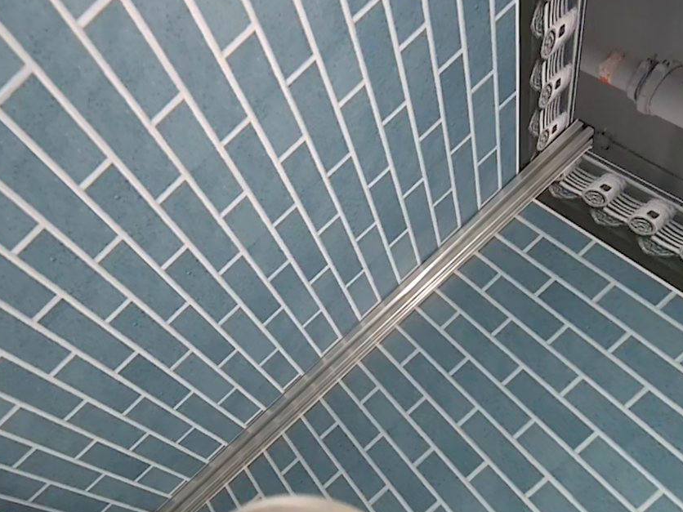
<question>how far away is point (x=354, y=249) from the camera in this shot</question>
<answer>About 768 mm.</answer>
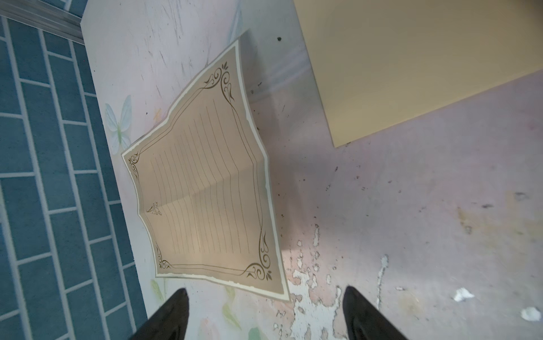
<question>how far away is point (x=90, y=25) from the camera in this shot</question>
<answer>About 332 mm.</answer>
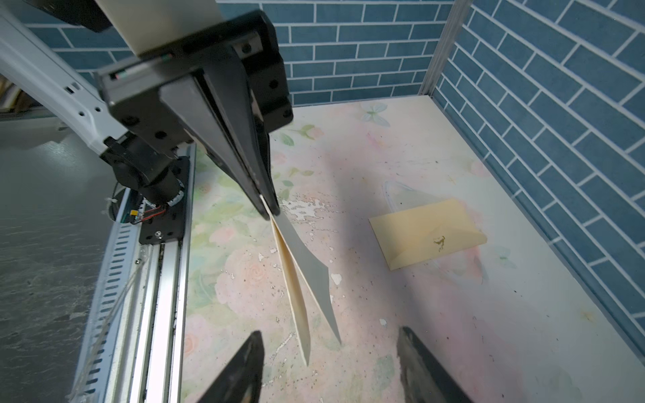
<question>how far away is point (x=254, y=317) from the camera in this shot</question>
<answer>About 365 mm.</answer>
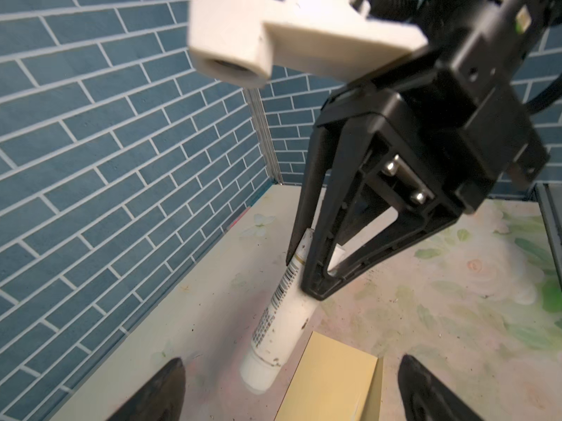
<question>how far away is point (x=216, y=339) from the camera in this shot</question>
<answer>About 443 mm.</answer>
